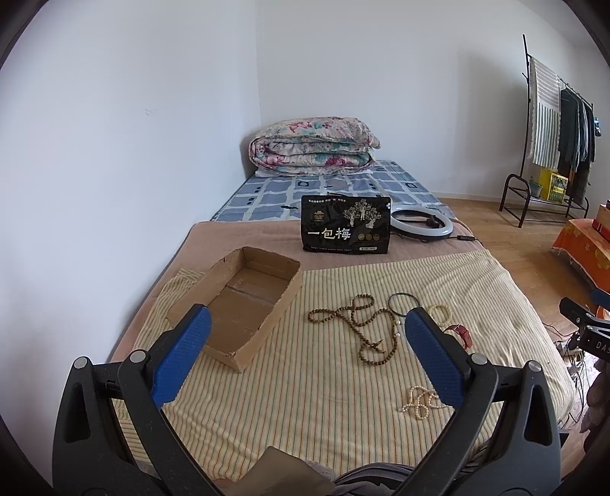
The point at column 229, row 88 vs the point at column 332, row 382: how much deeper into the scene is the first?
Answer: About 25.3 inches further away.
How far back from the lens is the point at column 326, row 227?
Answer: It's 24.0 inches away.
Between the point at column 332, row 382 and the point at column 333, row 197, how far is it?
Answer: Around 16.9 inches, point to point.
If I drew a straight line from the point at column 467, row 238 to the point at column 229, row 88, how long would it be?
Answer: They're about 48.8 inches apart.
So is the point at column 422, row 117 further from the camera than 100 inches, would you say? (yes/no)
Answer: no
